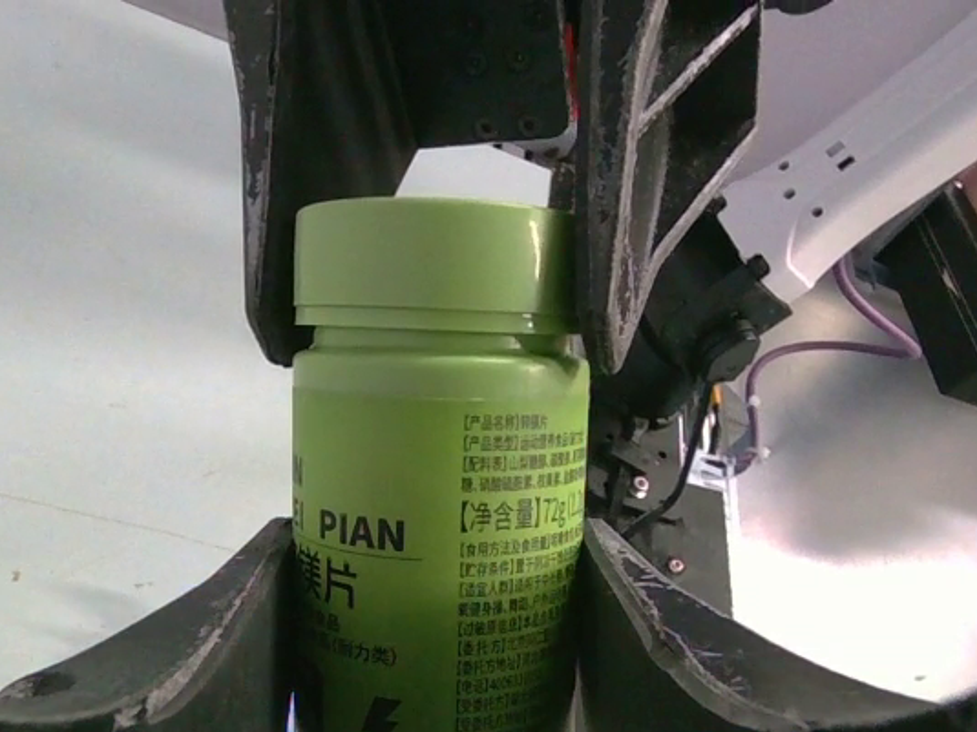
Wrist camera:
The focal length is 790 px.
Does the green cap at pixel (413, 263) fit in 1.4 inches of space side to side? yes
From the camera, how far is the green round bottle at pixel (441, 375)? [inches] 4.3 inches
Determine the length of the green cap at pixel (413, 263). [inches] 1.6 inches
